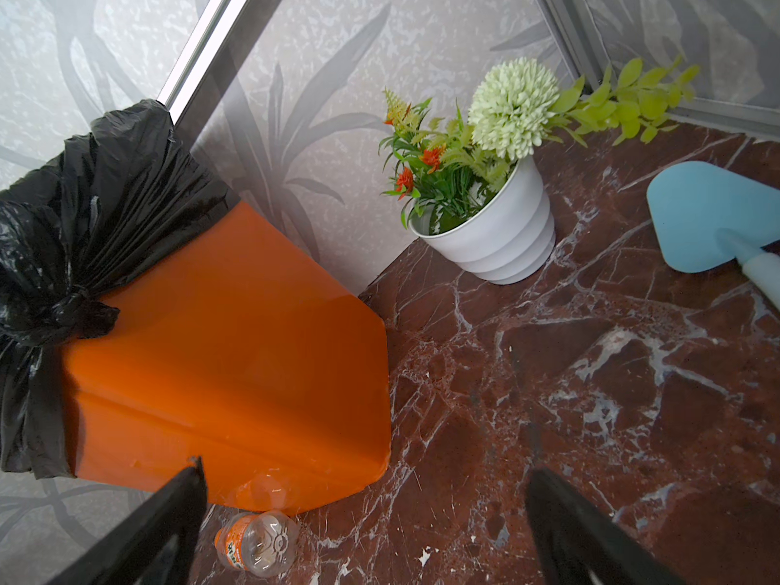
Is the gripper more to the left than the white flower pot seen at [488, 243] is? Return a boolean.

True

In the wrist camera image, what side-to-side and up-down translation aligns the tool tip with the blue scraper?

Right by 0.271 m and up by 0.025 m.

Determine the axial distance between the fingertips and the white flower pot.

About 0.234 m.

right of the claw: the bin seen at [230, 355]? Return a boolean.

False

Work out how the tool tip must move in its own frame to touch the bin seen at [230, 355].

Left by 0.107 m, down by 0.079 m and forward by 0.165 m.

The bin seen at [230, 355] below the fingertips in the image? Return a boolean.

False.

